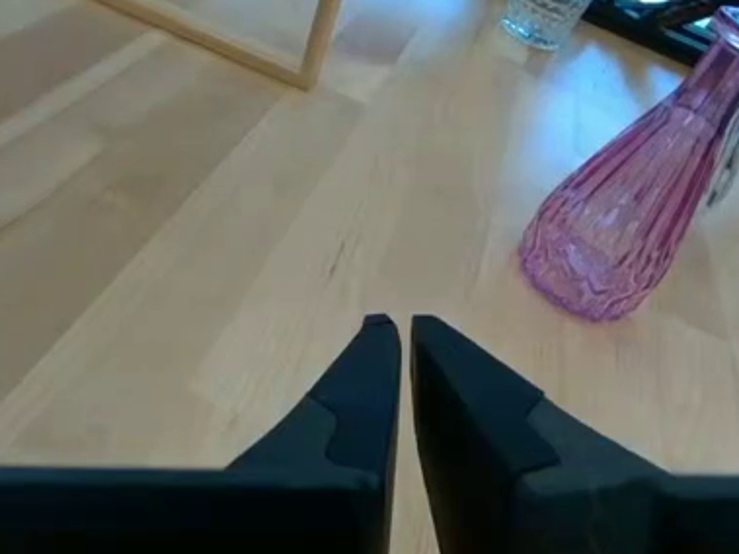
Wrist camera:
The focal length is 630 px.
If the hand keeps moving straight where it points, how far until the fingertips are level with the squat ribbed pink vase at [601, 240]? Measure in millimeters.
183 mm

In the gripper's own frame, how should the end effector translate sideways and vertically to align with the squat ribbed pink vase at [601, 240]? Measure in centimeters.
Right by 11.3 cm and down by 5.1 cm

